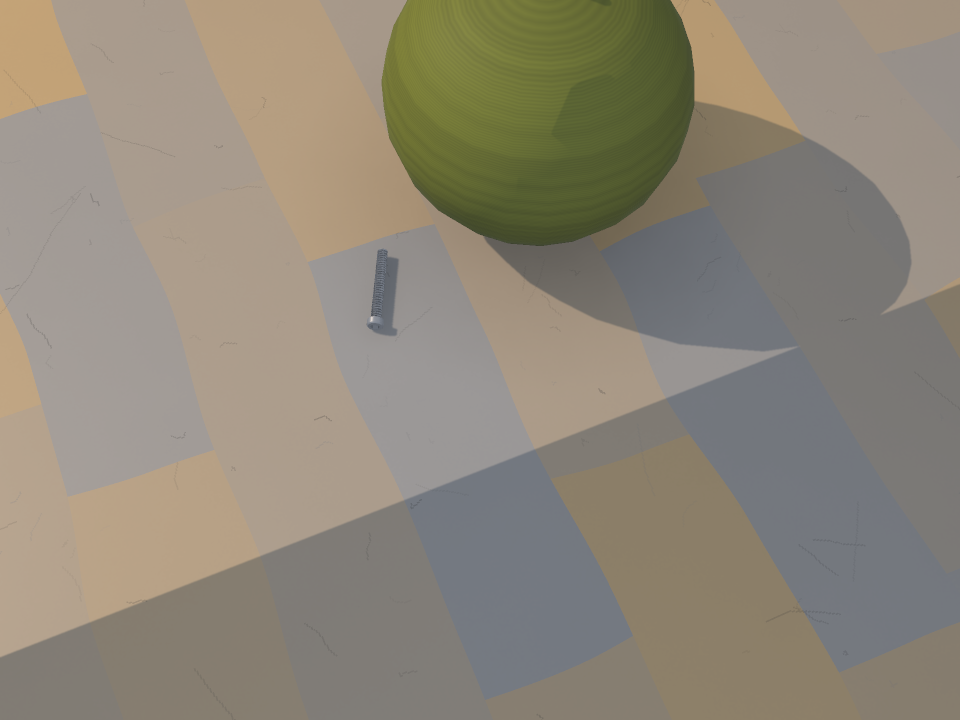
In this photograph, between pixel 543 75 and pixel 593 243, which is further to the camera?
pixel 593 243

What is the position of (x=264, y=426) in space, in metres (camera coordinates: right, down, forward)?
(-0.057, 0.017, 0.310)

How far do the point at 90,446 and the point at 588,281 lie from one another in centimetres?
14.1

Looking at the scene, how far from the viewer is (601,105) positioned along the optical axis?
0.279m

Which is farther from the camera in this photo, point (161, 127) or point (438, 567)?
point (161, 127)

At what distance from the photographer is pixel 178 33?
0.375 meters

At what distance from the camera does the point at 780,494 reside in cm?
30.3

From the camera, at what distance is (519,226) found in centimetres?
30.1

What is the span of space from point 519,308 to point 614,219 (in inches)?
1.51

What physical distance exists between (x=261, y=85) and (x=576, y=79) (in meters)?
0.128

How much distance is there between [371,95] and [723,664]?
19.7 cm

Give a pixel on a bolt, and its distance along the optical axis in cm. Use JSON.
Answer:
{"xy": [378, 292], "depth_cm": 32.6}

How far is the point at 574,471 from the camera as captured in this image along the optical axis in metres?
0.305

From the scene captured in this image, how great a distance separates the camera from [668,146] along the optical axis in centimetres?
29.8

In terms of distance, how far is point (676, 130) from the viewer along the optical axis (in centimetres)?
29.8

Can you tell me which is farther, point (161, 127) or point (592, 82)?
point (161, 127)

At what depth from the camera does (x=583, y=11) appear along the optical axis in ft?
0.918

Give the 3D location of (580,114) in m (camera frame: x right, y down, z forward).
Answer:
(0.024, -0.058, 0.279)
